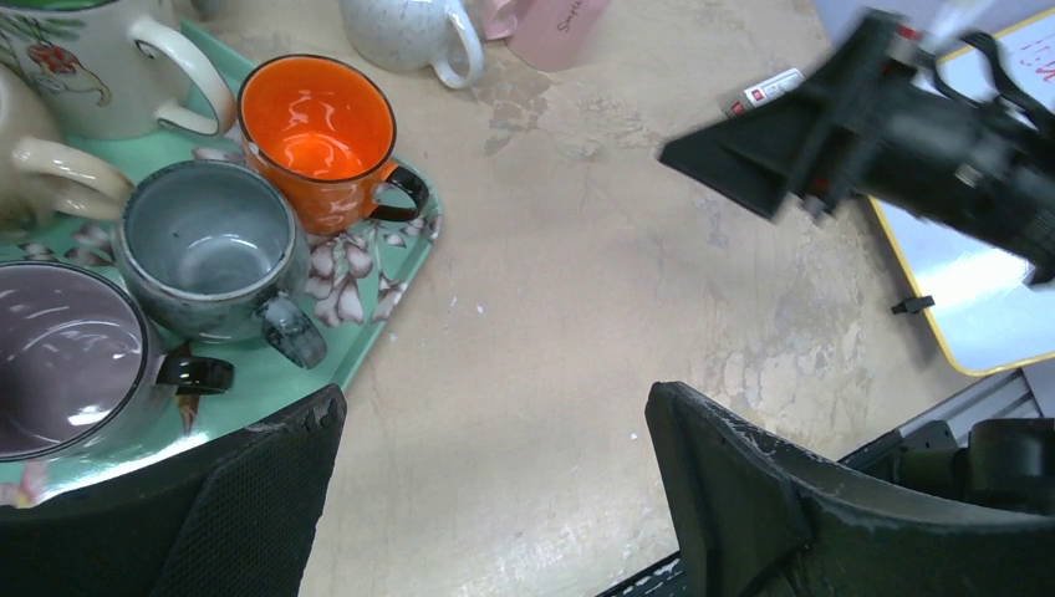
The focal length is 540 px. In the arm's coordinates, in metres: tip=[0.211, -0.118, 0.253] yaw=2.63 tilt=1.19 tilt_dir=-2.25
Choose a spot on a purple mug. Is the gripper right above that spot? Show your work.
Purple mug: at (93, 382)
Going straight down, the gripper lands at: (382, 447)
Offset right in the picture ~ -0.165 m
Offset up in the picture ~ 0.031 m
Picture right, in the arm's axes = (cos(yaw), sin(yaw)) = (cos(2.63), sin(2.63)) = (-0.872, 0.490)
Picture up, in the arm's axes = (-sin(yaw), cos(yaw)) = (-0.490, -0.872)
Move = offset right * picture right + offset up * picture up = -0.165 * (-0.872, 0.490) + 0.031 * (-0.490, -0.872) = (0.129, -0.108) m
Target = tip + move = (0.211, -0.118) + (0.129, -0.108) = (0.340, -0.226) m
Distance to move = sqrt(0.129**2 + (-0.108)**2) = 0.168 m
Lined up (within 0.02 m)? 0.168 >= 0.02, so no
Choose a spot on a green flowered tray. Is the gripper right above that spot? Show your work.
Green flowered tray: at (367, 260)
Going straight down, the gripper lands at: (382, 447)
Offset right in the picture ~ -0.023 m
Offset up in the picture ~ 0.131 m
Picture right, in the arm's axes = (cos(yaw), sin(yaw)) = (cos(2.63), sin(2.63)) = (-0.872, 0.490)
Picture up, in the arm's axes = (-sin(yaw), cos(yaw)) = (-0.490, -0.872)
Move = offset right * picture right + offset up * picture up = -0.023 * (-0.872, 0.490) + 0.131 * (-0.490, -0.872) = (-0.044, -0.126) m
Target = tip + move = (0.211, -0.118) + (-0.044, -0.126) = (0.167, -0.244) m
Distance to move = sqrt((-0.044)**2 + (-0.126)**2) = 0.133 m
Lined up (within 0.02 m)? 0.133 >= 0.02, so no
